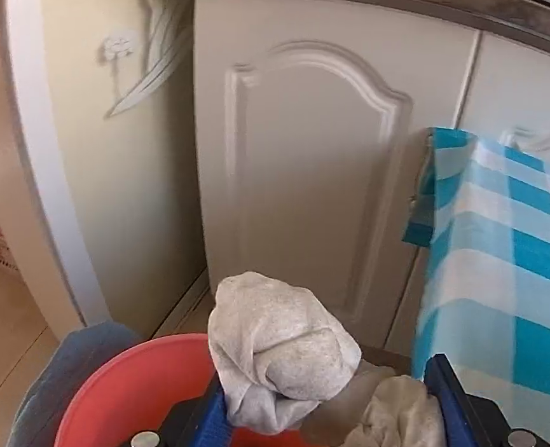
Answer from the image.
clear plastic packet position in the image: not in this picture
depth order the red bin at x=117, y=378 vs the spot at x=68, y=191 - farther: the spot at x=68, y=191
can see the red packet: no
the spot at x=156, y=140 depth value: 0.684 m
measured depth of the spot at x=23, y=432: 0.244 m
